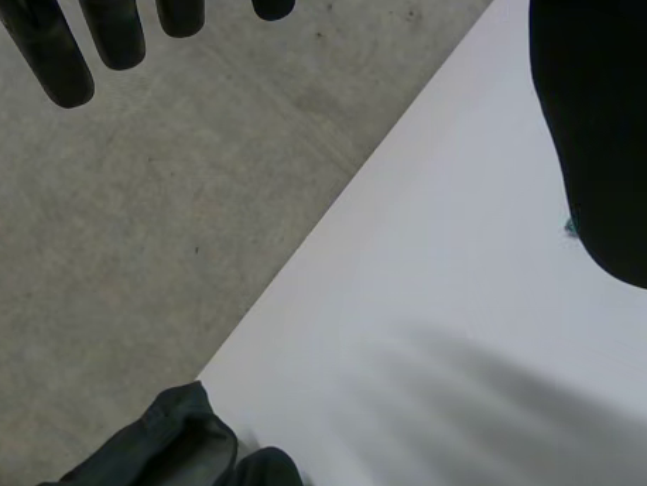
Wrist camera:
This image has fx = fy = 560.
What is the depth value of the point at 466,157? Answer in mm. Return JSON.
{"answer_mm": 499}

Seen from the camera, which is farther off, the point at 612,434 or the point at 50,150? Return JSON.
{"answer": "point at 50,150"}

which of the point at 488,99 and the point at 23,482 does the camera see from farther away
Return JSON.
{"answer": "point at 23,482"}

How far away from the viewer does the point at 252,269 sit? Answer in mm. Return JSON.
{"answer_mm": 702}

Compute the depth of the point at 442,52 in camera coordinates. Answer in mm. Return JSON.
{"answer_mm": 761}

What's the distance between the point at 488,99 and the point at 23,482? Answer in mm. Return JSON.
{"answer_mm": 670}

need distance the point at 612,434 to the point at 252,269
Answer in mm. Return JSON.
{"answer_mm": 514}

